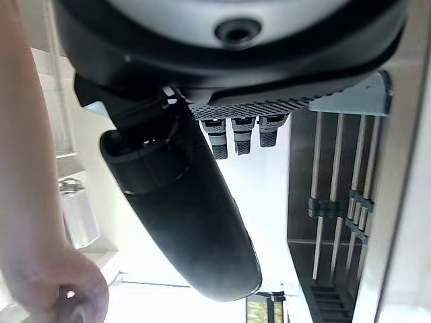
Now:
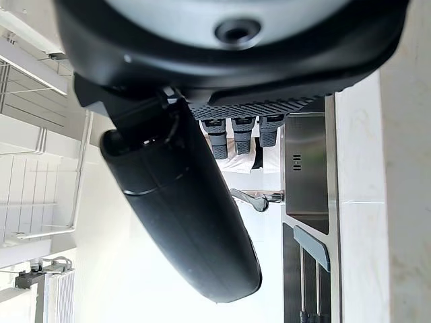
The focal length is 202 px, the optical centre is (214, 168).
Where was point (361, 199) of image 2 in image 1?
out of view
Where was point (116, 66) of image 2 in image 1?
on the gripper
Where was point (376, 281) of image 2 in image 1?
out of view
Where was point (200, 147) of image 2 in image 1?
on the gripper
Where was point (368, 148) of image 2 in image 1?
out of view
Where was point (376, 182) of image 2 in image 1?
out of view
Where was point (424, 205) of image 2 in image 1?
out of view
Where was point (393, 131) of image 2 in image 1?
out of view
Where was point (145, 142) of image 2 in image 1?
on the gripper
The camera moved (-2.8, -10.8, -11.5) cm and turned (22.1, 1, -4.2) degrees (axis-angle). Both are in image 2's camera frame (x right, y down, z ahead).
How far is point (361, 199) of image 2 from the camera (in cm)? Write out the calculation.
In image 1: out of view, so can't triangulate
Depth by eye: about 20.2 cm
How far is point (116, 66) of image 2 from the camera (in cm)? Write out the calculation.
In image 1: it moves with the camera, so can't triangulate
Depth by eye: about 4.6 cm
